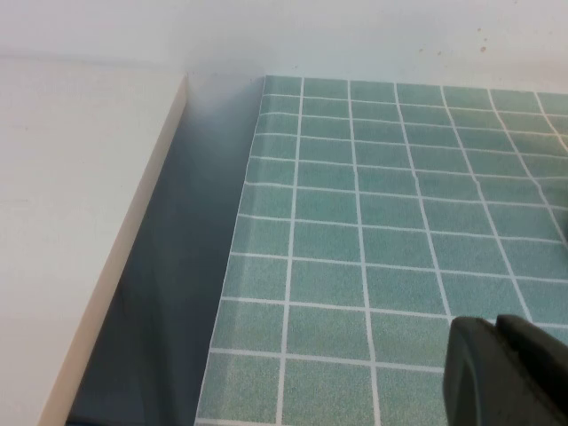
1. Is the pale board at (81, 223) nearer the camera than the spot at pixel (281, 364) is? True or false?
false
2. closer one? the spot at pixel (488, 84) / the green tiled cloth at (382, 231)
the green tiled cloth at (382, 231)
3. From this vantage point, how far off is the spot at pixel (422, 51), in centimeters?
57.3cm
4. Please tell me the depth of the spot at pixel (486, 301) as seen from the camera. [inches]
13.7in
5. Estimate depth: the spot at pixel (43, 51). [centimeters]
61.6cm
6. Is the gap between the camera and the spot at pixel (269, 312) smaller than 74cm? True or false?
true
